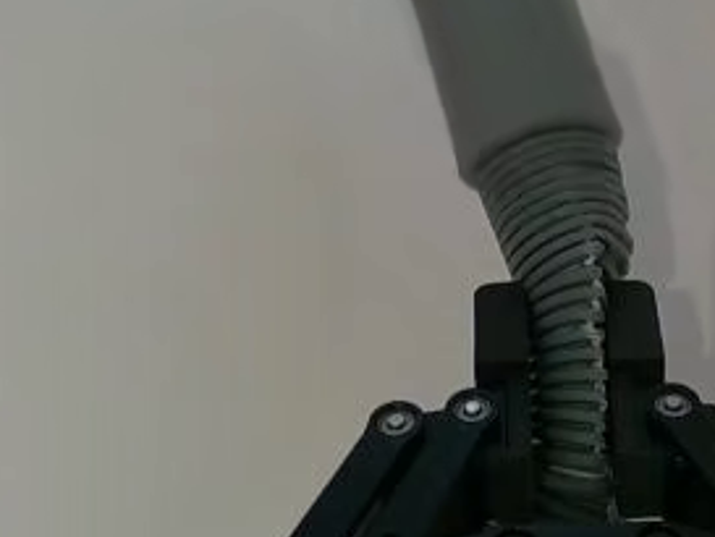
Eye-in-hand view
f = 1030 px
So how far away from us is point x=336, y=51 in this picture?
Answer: 267 mm.
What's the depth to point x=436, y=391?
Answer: 208 mm.
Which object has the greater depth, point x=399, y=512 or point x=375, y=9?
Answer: Point x=375, y=9.
